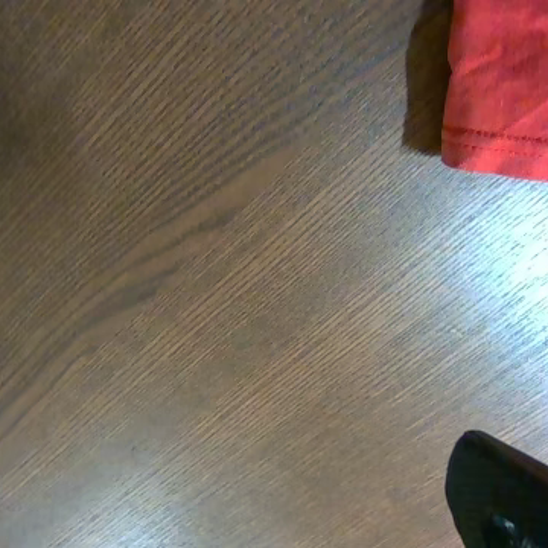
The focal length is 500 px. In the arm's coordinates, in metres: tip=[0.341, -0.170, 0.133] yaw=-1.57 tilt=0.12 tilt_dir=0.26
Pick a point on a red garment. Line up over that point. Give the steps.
Red garment: pixel (541, 76)
Spot straight below the gripper: (229, 254)
Offset right in the image ≈ 0.114 m
Offset up in the image ≈ 0.076 m
Image right, in the arm's axes = (cos(yaw), sin(yaw)) = (cos(-1.57), sin(-1.57)) = (0.001, -1.000)
Image up, in the arm's axes = (-sin(yaw), cos(yaw)) = (1.000, 0.001)
Move = offset right × image right + offset up × image up = 0.114 × (0.001, -1.000) + 0.076 × (1.000, 0.001) = (0.076, -0.114) m
Target = tip + move = (0.341, -0.170) + (0.076, -0.114) = (0.417, -0.284) m
Length of the move = √(0.076² + (-0.114)²) = 0.137 m
Lined up already (within 0.02 m)? 0.137 ≥ 0.02, so no
